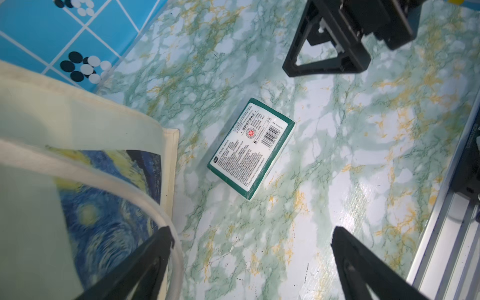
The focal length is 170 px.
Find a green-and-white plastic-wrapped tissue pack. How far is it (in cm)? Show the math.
Pixel: (244, 158)
Endpoints: (228, 184), (274, 110)
Apparent size = √((274 − 228)² + (184 − 110)²) = 87 px
True size ≈ 13.5 cm
Depth = focal length × true size / apparent size = 170 × 13.5 / 87 = 26.4 cm
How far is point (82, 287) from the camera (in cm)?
12.9
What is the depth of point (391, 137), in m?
0.304
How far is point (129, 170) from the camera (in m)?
0.206
